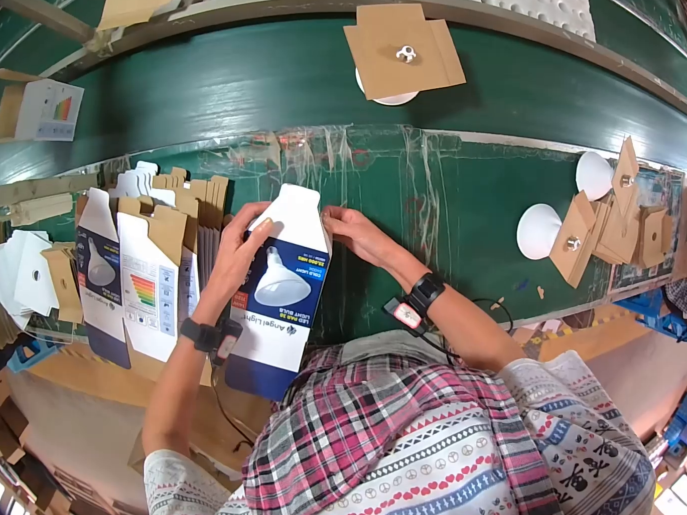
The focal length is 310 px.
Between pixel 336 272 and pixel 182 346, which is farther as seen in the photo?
pixel 336 272

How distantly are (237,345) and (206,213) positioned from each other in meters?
0.222

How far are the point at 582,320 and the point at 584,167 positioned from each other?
4.055ft

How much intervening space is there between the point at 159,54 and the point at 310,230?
0.461 metres

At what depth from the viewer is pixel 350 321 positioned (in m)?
0.580

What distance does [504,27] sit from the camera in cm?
38.3

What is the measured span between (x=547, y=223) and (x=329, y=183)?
432 mm

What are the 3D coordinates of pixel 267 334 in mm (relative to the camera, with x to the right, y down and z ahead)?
(-116, 114, 444)

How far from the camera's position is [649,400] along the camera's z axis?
154.8 cm

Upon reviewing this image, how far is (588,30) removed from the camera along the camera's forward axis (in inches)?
15.24

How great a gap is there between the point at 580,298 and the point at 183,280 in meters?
0.871

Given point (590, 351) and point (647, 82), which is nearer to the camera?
point (647, 82)

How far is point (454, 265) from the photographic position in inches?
22.14

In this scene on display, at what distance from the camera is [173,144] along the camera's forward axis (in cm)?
46.6

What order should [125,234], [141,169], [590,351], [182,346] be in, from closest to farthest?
[182,346] → [125,234] → [141,169] → [590,351]

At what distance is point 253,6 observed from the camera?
1.178 ft

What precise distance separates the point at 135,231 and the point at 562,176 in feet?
2.634

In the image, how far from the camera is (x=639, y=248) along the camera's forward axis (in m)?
0.547

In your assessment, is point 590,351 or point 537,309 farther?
point 590,351

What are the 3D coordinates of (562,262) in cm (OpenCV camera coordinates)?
(38.3, 1.5, 44.7)

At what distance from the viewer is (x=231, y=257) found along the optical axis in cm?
37.9

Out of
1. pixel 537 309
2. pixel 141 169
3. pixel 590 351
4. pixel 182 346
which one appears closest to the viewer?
pixel 182 346

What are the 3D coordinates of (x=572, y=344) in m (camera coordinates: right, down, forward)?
(1.364, 0.561, 1.449)
